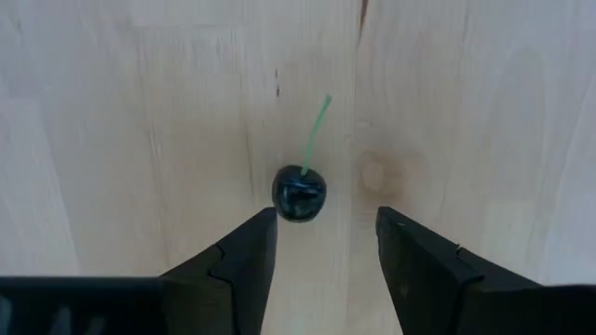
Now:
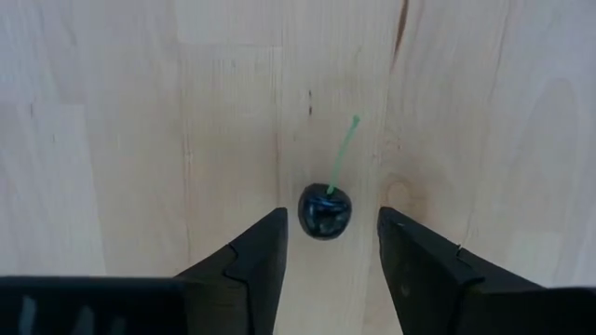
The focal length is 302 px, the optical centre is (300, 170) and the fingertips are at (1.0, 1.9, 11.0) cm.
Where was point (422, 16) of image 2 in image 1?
out of view
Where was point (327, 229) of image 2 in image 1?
[302, 211]
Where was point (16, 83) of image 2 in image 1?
out of view
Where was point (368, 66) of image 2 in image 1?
[334, 42]
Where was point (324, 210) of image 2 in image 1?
[299, 192]
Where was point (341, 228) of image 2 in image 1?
[316, 209]
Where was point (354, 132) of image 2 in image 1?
[326, 112]
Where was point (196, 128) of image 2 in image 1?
[162, 118]
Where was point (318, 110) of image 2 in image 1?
[285, 90]
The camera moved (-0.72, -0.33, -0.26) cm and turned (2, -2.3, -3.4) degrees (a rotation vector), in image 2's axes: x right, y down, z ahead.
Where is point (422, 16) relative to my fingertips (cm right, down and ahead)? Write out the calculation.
Match in image 1: out of view, so can't triangulate
Estimated depth ≈ 13.2 cm
Right of the camera = (x - centre x) · depth / focal length = (422 - 300) · 13.2 / 302 = 5.3 cm
Down from the camera = (y - centre y) · depth / focal length = (16 - 170) · 13.2 / 302 = -6.7 cm
Offset = (right, down, depth) - fingertips = (5.3, -6.7, 13.2) - (1.0, 1.9, 11.0) = (4.3, -8.6, 2.2) cm
Between the fingers? no
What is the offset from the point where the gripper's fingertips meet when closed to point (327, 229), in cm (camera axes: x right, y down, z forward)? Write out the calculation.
Match in image 1: (302, 211)
Lens distortion: small
Without the rotation = (302, 211) rotated by (-2, 2.3, 3.4) degrees = (311, 222)
Shift in x = 311 - 327 = -16 px
Pixels from centre = 311 - 300 = 11 px
Depth = (focal length · move right - pixels from centre · move ahead) / shift = (302 · (-0.72) - 11 · (-0.26)) / (-16) = (-217.44 - (-2.86)) / (-16) = -214.58 / (-16) = 13.4 cm
Right of the camera = (x - centre x) · depth / focal length = (327 - 300) · 13.4 / 302 = 1.2 cm
Down from the camera = (y - centre y) · depth / focal length = (229 - 170) · 13.4 / 302 = 2.6 cm
Offset = (right, down, depth) - fingertips = (1.2, 2.6, 13.4) - (1.0, 1.9, 11.0) = (0.2, 0.7, 2.4) cm
Between the fingers? no
